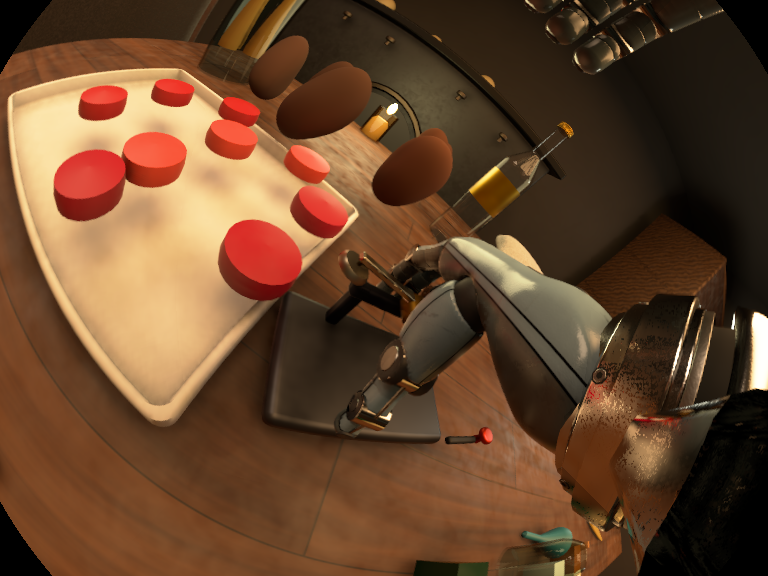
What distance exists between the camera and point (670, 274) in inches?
41.47

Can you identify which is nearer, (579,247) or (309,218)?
(309,218)

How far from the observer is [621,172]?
4.707ft

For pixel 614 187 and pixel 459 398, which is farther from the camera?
pixel 614 187

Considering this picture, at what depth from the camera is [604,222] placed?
1.713 m

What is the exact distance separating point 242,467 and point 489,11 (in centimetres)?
246.9

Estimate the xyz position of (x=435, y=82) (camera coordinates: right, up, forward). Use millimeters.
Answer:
(244, 973, 974)

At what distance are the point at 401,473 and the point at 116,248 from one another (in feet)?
1.044

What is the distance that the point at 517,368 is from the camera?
6.2cm

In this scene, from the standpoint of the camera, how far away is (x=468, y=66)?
86.3 cm

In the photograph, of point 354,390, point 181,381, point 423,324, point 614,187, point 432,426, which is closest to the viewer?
point 423,324

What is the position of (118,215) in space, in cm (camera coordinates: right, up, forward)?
(-23.4, 6.4, 14.2)

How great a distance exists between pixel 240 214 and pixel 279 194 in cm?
8.3

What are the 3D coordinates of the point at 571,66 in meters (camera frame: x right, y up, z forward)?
(1.406, 1.661, 1.119)

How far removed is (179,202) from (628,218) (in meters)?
2.851

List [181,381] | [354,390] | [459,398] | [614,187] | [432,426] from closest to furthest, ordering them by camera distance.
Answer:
[181,381] < [354,390] < [432,426] < [459,398] < [614,187]

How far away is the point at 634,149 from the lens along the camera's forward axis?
4.203 feet

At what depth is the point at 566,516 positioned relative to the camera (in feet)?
1.067

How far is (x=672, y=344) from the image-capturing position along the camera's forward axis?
2.7cm

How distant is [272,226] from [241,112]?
0.205 meters

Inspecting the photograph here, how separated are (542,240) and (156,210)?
240.8cm

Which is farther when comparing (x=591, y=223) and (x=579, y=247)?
(x=579, y=247)

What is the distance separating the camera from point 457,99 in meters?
0.969
